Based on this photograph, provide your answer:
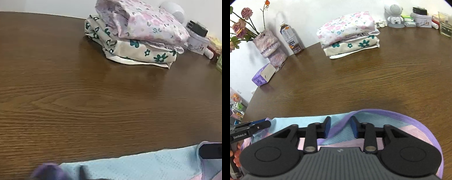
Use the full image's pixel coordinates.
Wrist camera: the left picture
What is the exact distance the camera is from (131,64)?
0.412 meters

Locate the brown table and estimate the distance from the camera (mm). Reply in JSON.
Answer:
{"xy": [36, 90], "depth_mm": 255}

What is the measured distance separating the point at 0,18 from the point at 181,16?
51.2cm

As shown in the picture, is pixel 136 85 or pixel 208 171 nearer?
pixel 208 171

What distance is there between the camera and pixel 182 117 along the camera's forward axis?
33.2 cm

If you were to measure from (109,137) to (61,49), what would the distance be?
0.659 ft

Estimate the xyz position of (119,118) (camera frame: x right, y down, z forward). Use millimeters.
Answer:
(11, 36, 268)

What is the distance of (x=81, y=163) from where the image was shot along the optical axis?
0.187 m

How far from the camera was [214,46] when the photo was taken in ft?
2.561

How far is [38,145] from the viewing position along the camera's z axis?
0.188 meters

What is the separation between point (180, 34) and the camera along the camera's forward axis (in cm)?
41.5

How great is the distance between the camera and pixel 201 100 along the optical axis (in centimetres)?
42.1

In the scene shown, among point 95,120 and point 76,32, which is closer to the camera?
point 95,120

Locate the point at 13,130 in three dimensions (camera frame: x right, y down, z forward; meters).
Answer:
(-0.094, 0.038, 0.191)

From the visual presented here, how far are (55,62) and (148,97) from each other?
15.6 centimetres

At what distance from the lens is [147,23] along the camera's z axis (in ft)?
1.199

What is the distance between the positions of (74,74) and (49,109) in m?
0.091

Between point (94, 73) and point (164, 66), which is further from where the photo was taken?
point (164, 66)
